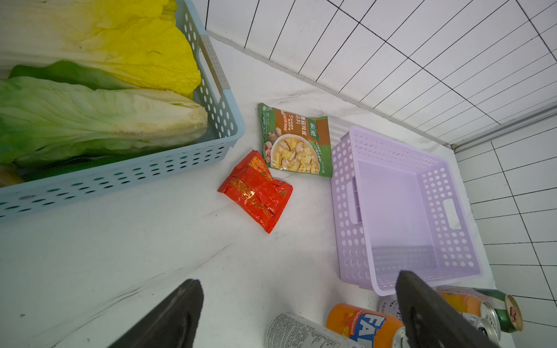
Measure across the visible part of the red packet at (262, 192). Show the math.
Real span ≈ 9.7 cm
Endpoints: (234, 168), (283, 209)
Apparent span = sqrt((283 - 234)^2 + (209 - 168)^2) = 64 px
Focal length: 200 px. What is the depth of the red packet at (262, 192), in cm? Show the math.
Depth = focal length * real span / apparent span = 200 * 9.7 / 64 = 30.3 cm
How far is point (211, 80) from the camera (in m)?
0.30
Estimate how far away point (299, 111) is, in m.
0.42
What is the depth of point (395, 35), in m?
0.40
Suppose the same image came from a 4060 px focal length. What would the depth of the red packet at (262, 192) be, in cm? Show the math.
Depth = focal length * real span / apparent span = 4060 * 9.7 / 64 = 615.3 cm
